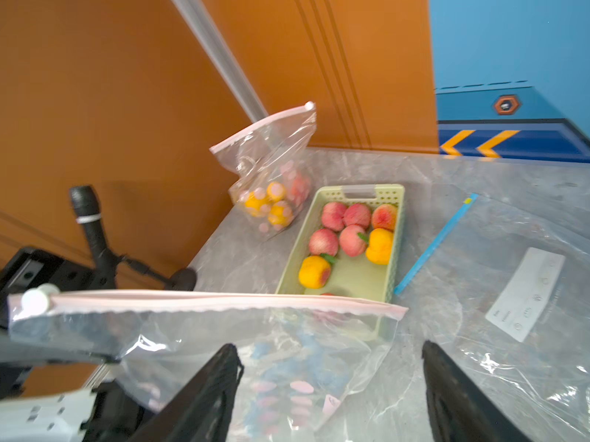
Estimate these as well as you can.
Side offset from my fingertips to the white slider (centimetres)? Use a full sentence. In the left-right direction, the white slider is displaced from the claw by 19.5cm left.
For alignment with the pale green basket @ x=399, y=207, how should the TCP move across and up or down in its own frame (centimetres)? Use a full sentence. The in-plane displacement from the gripper axis to the pale green basket @ x=399, y=207 amounts to 13.7cm right and 12.0cm down.
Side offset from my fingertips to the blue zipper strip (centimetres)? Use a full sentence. In the left-right direction, the blue zipper strip is displaced from the claw by 20.1cm right.
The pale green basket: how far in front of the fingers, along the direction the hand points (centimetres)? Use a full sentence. Ignoring sideways offset, the pale green basket is ahead of the fingertips along the gripper's pointing direction by 39.2cm.
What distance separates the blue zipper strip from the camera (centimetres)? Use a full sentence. Along the camera's viewing axis, the blue zipper strip is 49.5cm out.
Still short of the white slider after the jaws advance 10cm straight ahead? nope
